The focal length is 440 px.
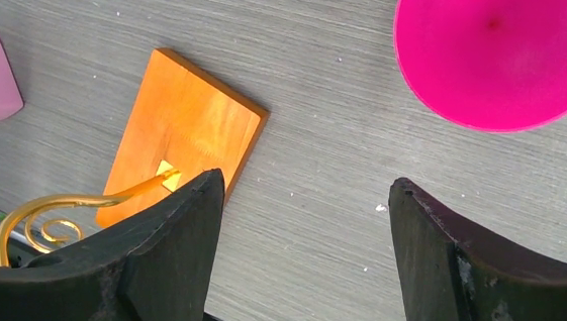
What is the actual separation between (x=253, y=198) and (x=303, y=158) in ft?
0.23

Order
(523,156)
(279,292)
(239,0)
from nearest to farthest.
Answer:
(523,156)
(239,0)
(279,292)

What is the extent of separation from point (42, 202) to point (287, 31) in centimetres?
23.0

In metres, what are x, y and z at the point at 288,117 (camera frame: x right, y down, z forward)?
(0.005, -0.038, 0.384)

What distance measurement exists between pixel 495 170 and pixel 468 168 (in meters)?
0.02

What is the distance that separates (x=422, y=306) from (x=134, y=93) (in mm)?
398

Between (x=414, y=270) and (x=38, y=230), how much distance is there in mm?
560

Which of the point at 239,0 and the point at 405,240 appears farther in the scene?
the point at 239,0

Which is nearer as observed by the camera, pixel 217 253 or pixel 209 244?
pixel 209 244

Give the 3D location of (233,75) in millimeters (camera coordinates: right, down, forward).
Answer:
(-44, -77, 393)

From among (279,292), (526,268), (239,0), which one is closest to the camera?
(526,268)

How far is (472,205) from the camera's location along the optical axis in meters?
0.34

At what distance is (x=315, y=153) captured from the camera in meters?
0.38

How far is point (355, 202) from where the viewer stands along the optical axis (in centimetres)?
38.3

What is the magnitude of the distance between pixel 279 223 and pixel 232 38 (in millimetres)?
176

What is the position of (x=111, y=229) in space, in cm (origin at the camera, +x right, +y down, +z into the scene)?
(-3.6, 1.4, 9.6)

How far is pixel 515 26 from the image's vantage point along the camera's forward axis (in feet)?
0.78

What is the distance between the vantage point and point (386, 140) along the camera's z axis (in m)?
0.35

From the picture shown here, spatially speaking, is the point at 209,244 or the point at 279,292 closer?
the point at 209,244

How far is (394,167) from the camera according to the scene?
35.9cm

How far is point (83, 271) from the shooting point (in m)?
0.07

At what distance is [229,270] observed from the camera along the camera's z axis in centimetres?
46.1

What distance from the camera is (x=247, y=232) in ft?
1.44
